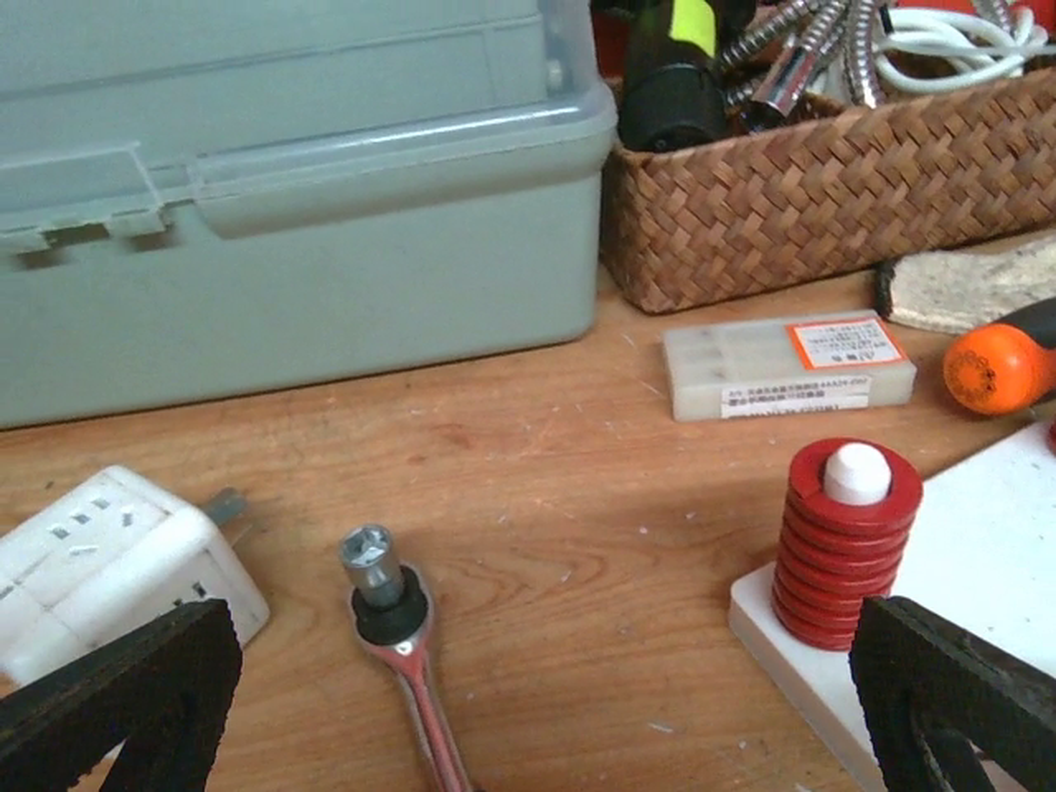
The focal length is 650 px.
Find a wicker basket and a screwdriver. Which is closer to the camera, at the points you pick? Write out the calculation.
Wicker basket: pixel (842, 190), depth ≈ 30.8 cm
Screwdriver: pixel (999, 370), depth ≈ 22.6 cm
Compare the depths: 22.6 < 30.8
Closer to the camera: screwdriver
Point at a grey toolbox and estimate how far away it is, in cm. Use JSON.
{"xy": [261, 197], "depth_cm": 24.9}
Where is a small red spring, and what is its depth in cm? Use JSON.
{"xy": [837, 548], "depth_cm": 15.0}
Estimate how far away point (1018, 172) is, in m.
0.321
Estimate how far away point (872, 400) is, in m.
0.264
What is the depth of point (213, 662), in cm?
9.0
